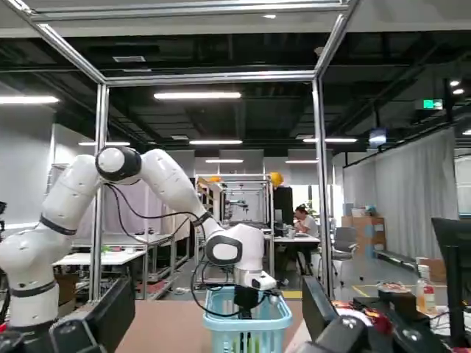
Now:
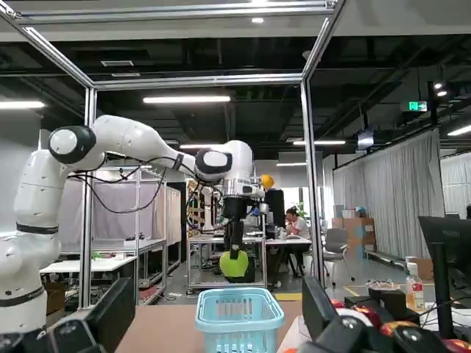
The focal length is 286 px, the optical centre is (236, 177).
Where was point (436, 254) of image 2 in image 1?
[449, 257]
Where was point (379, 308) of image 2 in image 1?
[388, 310]
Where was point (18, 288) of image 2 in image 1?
[31, 281]
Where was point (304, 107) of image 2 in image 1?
[315, 105]
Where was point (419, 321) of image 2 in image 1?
[430, 325]
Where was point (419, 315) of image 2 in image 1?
[430, 319]
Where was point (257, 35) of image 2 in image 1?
[268, 31]
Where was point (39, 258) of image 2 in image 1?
[51, 253]
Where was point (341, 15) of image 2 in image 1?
[355, 11]
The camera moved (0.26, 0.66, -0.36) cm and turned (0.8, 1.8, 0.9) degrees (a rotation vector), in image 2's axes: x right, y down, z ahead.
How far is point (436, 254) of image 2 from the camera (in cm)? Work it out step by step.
Same point in image 1: (449, 257)
Lens distortion: small
Corrected for the turn = (449, 257) rotated by (-0.8, -1.8, -0.9) degrees = (437, 256)
Shift in y = 256 − 254 = 2 px, too small to triangulate
Estimated depth ≈ 99.1 cm
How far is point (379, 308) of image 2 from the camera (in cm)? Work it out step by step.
Same point in image 1: (388, 310)
Lens distortion: small
Corrected for the turn = (388, 310) rotated by (-0.8, -1.8, -0.9) degrees = (380, 310)
Shift in y = 310 − 308 = 2 px, too small to triangulate
Estimated depth ≈ 108.6 cm
